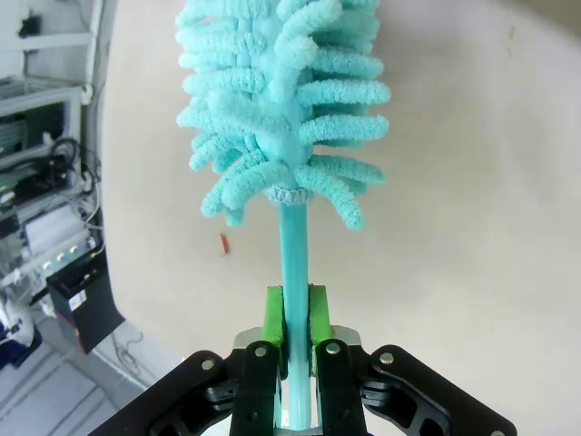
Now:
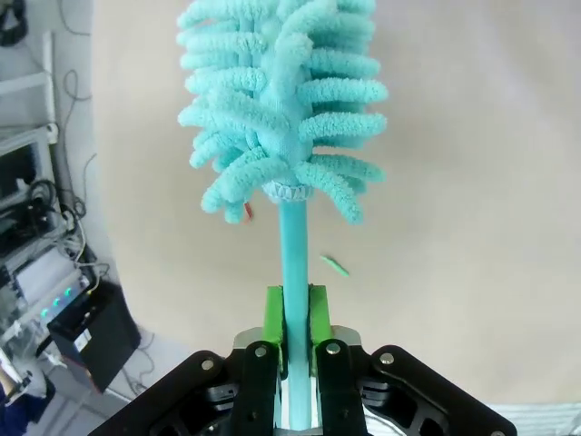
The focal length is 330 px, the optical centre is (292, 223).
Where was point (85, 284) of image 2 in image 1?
[91, 246]
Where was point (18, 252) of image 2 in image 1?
[32, 203]
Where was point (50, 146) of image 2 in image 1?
[82, 107]
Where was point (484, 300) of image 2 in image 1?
hidden
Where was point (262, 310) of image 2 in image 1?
[230, 332]
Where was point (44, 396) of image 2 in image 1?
[29, 345]
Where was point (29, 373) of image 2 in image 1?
[19, 321]
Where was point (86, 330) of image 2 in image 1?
[83, 291]
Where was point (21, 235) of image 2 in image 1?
[38, 187]
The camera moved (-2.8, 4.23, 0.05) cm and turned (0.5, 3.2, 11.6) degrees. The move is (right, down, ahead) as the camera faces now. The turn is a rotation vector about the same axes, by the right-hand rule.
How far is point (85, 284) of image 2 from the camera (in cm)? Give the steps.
In image 1: (91, 246)
Lens distortion: too large to triangulate
Estimated depth ≈ 173.2 cm
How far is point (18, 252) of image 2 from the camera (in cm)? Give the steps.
In image 1: (32, 203)
Lens distortion: too large to triangulate
Estimated depth ≈ 122.9 cm
